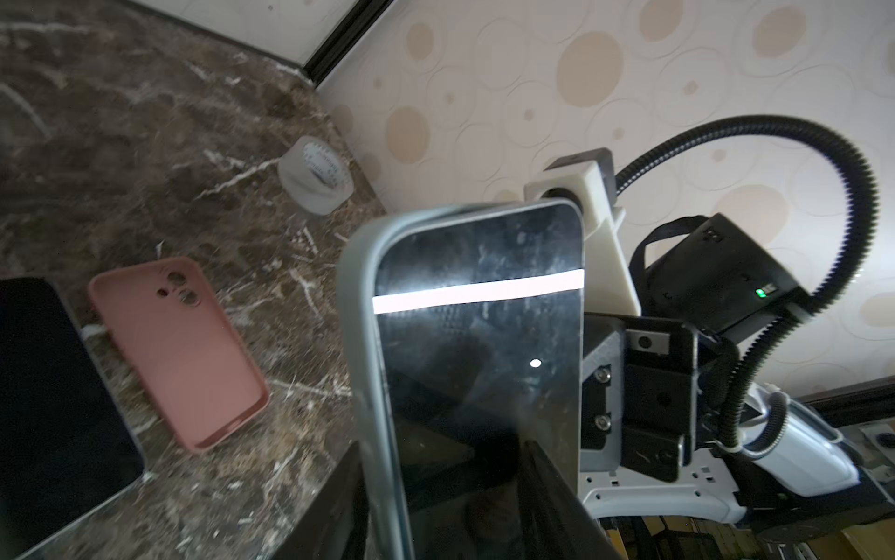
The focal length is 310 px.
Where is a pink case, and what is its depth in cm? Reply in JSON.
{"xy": [179, 350], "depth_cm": 26.1}
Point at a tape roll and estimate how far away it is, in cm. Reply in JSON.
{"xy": [315, 182], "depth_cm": 43.0}
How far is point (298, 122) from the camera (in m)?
0.52
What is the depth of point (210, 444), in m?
0.25
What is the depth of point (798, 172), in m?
0.49
